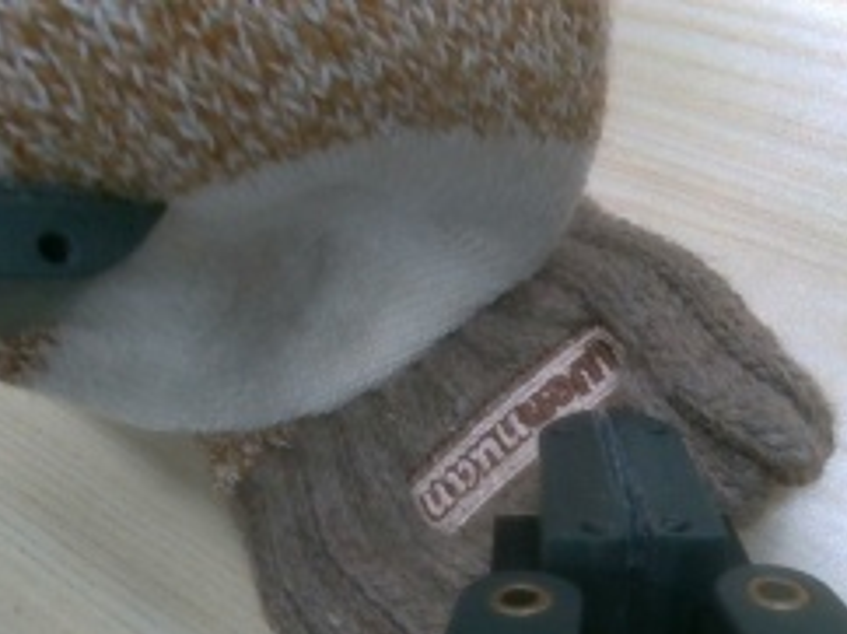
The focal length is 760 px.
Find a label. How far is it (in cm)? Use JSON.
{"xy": [519, 429], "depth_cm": 12.9}
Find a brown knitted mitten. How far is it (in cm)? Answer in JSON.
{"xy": [369, 541], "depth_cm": 12.4}
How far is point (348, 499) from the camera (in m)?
0.137
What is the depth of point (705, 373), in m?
0.110
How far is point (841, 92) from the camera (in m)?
0.157
